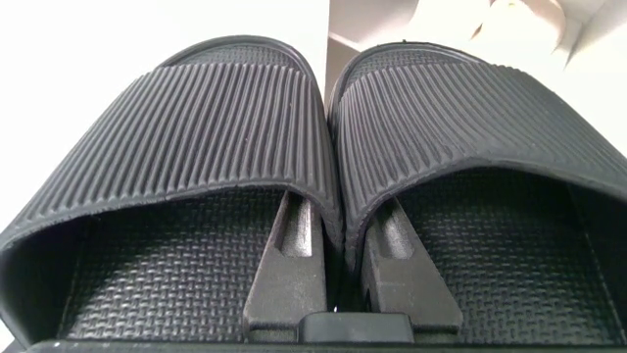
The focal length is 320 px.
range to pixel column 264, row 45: 5.7 inches
